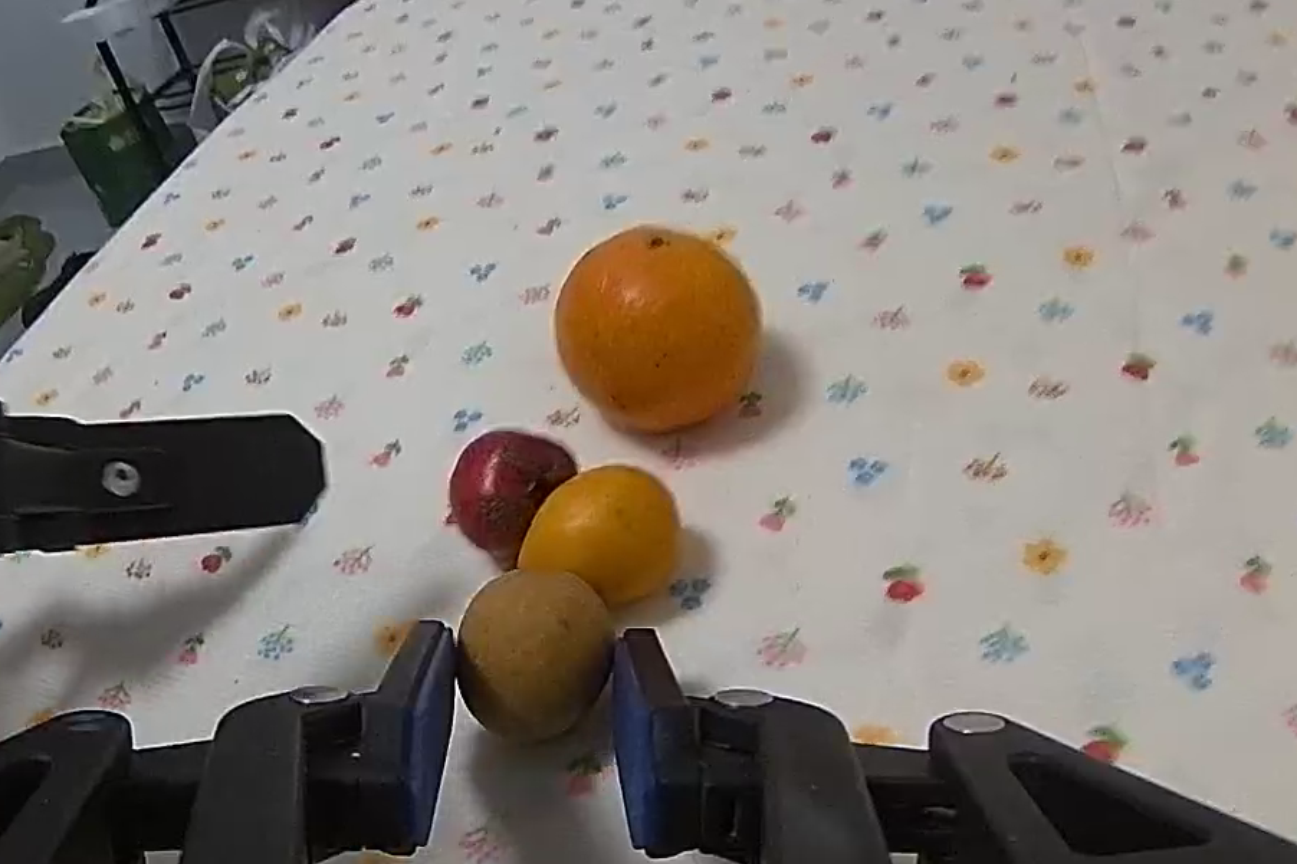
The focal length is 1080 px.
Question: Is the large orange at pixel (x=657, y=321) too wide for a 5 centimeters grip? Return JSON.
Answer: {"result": false}

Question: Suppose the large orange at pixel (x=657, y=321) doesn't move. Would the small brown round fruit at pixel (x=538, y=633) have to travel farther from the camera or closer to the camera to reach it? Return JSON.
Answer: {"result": "farther"}

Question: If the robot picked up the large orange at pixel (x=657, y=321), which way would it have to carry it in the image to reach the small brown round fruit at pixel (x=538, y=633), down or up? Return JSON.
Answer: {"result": "down"}

